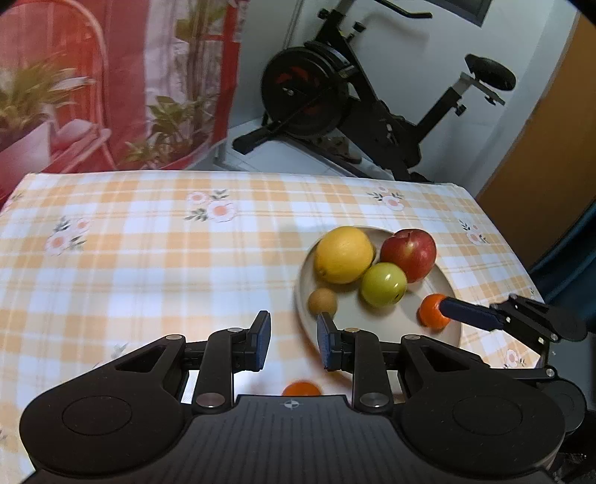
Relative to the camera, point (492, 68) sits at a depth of 58 centimetres.
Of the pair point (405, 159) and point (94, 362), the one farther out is point (405, 159).
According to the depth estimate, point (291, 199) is 38 centimetres from the camera.
